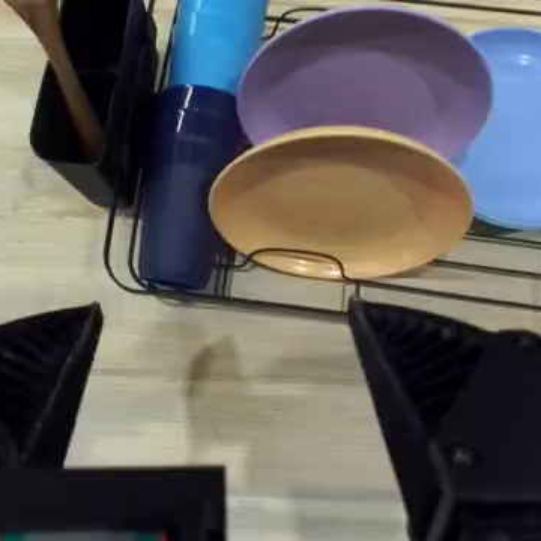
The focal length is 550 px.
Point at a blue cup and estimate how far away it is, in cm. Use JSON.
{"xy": [199, 140], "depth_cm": 40.1}
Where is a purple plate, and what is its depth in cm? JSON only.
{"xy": [368, 66], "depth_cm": 38.5}
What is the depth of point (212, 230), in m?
0.407
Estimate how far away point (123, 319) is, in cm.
46.6
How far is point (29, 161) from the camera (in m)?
0.504
